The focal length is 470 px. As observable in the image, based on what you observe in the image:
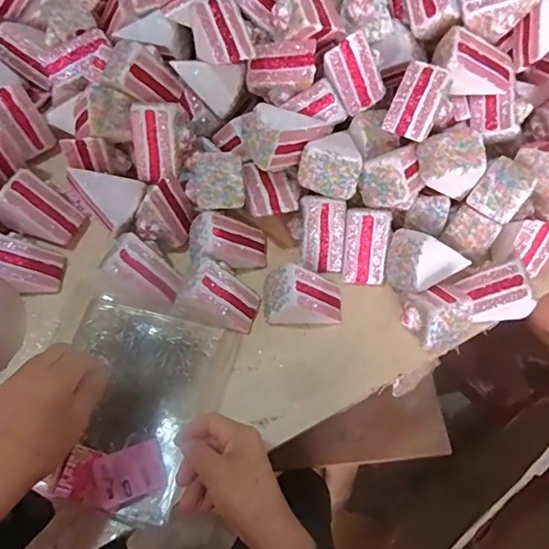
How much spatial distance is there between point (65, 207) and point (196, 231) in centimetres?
17.3

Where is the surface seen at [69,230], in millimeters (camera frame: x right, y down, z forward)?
(-252, -54, 578)

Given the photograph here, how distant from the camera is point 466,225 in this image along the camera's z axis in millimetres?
554

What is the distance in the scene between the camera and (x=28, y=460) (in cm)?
35.6

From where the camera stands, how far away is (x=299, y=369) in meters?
0.528

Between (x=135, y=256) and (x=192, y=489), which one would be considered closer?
(x=192, y=489)

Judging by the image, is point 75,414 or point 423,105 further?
point 423,105

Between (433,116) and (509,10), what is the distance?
15.0cm

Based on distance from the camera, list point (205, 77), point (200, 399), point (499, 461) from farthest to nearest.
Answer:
point (499, 461), point (205, 77), point (200, 399)

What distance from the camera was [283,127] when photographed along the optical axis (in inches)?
19.72

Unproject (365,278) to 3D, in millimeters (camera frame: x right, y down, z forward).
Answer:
(111, 5, 568)

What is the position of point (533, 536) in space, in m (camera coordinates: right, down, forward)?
(0.626, 0.635, 1.133)

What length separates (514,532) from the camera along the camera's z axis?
3.774 feet

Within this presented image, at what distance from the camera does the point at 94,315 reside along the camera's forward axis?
0.545 m

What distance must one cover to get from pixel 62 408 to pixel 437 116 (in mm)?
480

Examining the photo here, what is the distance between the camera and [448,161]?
0.512 meters

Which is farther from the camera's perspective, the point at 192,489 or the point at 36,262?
the point at 36,262

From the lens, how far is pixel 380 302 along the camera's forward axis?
22.33 inches

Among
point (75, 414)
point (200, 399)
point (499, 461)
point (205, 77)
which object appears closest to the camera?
point (75, 414)

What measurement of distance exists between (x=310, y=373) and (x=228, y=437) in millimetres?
147

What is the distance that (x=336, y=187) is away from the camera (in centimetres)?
53.5

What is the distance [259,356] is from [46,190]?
32.2cm

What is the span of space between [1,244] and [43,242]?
5.1 centimetres
